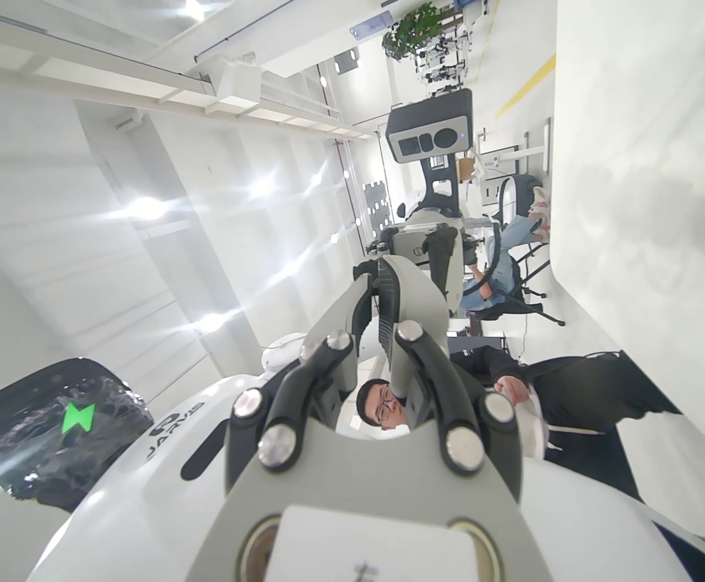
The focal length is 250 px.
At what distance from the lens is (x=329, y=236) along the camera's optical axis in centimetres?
649.0

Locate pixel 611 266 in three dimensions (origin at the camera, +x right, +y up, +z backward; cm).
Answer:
(32.8, 0.8, -34.0)

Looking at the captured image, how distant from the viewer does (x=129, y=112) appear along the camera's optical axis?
9.269 feet

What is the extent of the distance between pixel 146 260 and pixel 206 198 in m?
1.25

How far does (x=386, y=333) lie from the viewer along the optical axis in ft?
0.40

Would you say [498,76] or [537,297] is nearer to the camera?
[537,297]

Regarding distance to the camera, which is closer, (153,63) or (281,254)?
(153,63)

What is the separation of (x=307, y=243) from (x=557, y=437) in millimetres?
5516

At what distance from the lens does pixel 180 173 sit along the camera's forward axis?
3.23m

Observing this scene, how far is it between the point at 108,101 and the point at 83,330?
2153 millimetres

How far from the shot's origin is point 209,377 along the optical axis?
11.015ft

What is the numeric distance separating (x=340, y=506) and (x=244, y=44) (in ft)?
14.03

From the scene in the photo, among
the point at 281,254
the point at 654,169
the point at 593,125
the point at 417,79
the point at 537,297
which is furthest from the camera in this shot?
the point at 417,79

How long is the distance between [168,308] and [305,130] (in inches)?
188.45

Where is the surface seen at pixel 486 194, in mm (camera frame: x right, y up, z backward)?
(1437, 992, -3112)

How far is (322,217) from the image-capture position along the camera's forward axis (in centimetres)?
632.3

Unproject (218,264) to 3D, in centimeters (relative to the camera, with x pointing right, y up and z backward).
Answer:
(-221.2, 10.6, -348.4)

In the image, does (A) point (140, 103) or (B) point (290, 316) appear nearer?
(A) point (140, 103)

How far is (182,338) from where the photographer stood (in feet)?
10.01

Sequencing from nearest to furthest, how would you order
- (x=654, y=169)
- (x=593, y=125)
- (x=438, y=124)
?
(x=438, y=124) → (x=654, y=169) → (x=593, y=125)

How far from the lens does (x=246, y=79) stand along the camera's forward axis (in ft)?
9.94

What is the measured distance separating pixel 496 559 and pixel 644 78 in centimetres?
40.4

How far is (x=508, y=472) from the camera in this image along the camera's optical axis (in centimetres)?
6.6
